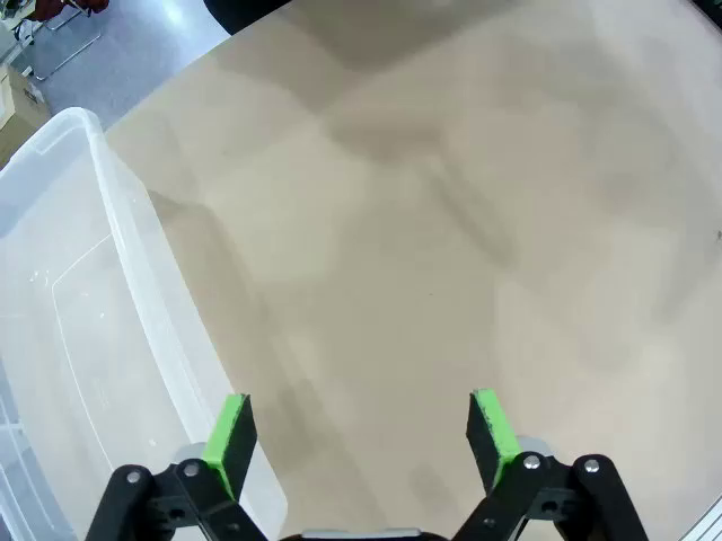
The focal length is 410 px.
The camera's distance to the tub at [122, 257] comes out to 18.4 centimetres.
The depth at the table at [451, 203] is 26.9 centimetres.
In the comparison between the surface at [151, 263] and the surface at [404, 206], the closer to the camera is the surface at [151, 263].
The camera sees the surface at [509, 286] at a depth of 25.5 centimetres.
